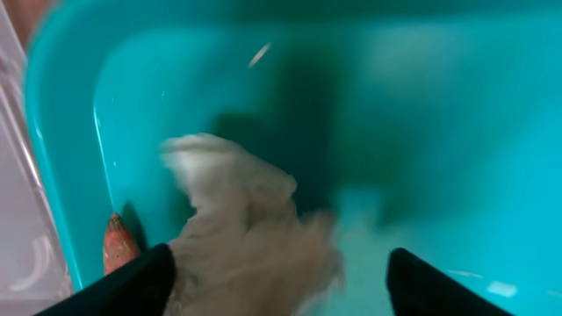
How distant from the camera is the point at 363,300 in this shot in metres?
0.120

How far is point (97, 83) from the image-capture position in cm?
10.8

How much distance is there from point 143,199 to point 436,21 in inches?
4.99

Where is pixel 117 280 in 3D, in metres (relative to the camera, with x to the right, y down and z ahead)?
(-0.039, 0.029, 0.067)

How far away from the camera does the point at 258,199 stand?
104 millimetres

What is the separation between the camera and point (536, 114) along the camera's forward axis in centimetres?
8.8

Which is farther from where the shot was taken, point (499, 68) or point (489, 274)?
point (489, 274)

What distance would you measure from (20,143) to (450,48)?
0.554 feet

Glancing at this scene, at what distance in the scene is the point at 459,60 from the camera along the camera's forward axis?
0.087 metres

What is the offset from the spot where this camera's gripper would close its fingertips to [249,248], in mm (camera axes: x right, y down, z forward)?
(-10, -3, 2)

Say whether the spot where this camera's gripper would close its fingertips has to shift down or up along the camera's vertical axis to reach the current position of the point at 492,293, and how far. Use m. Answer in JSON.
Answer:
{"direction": "down", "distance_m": 0.019}

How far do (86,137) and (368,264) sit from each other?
125 millimetres

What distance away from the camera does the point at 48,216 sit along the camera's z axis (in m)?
0.131

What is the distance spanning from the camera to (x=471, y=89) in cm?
8.9

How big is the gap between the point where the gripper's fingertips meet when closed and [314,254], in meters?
0.015

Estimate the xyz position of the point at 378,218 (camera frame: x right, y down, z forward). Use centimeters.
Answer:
(3.6, 2.2, 10.8)

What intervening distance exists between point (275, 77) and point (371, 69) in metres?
0.032

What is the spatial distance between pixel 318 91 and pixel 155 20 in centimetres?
5.8

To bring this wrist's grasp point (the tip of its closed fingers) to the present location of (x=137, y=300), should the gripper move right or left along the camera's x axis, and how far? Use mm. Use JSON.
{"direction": "left", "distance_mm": 36}

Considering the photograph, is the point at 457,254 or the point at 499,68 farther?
the point at 457,254

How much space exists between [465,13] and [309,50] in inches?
1.82

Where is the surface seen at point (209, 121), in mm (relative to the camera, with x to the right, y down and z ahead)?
(-27, -14, 107)

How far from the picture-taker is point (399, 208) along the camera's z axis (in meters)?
0.105

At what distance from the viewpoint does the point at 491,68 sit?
0.087m
